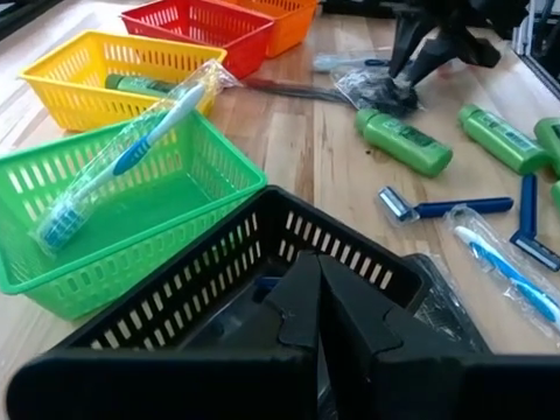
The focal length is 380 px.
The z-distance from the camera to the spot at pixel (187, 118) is 30 centimetres.
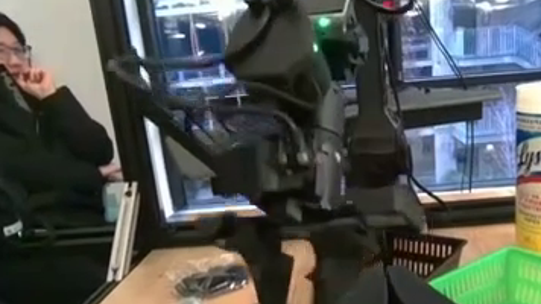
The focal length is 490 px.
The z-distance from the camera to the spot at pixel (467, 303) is 44 centimetres.
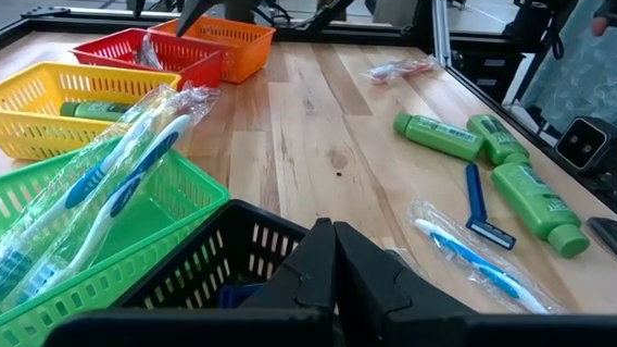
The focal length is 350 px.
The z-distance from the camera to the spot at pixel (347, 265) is 8 centimetres.
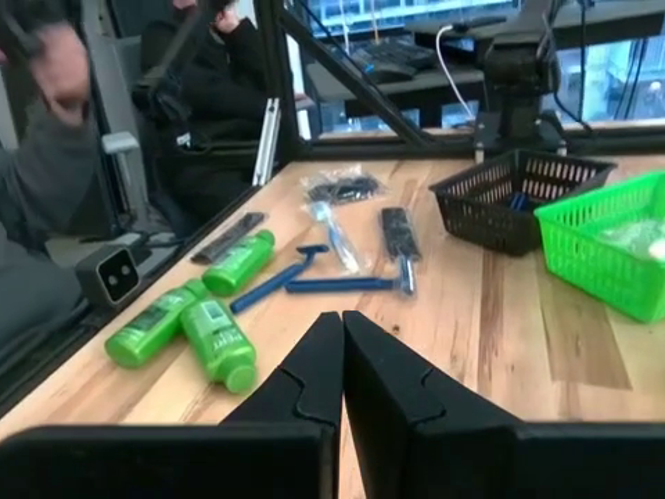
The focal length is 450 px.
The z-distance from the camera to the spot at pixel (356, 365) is 8 centimetres.
